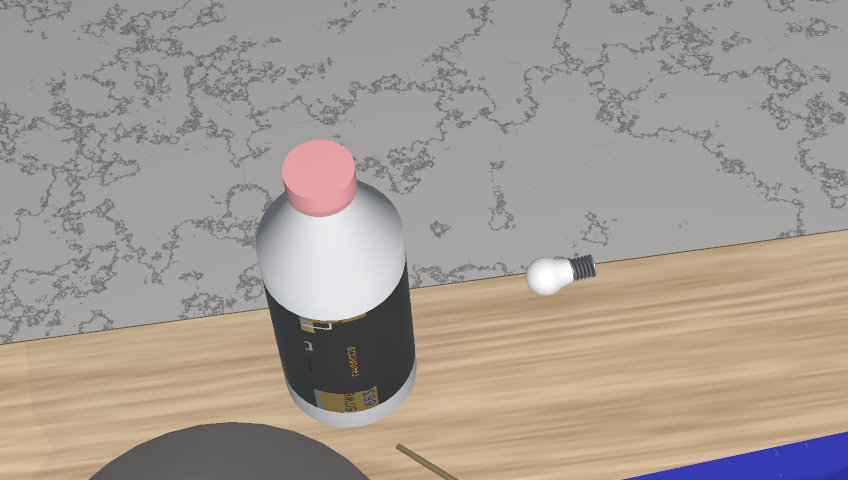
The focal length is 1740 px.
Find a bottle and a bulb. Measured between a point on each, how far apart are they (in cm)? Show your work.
Bottle: at (337, 289), depth ≈ 73.4 cm
Bulb: at (557, 273), depth ≈ 85.5 cm
Gap in the image plane ≈ 10.2 cm
Depth gap = 85.5 − 73.4 = 12.1 cm
Total distance = √(gap in the image plane² + depth gap²) = √(10.2² + 12.1²) = 15.8 cm
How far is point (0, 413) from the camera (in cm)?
84.5
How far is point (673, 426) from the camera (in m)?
0.82
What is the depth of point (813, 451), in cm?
57.2
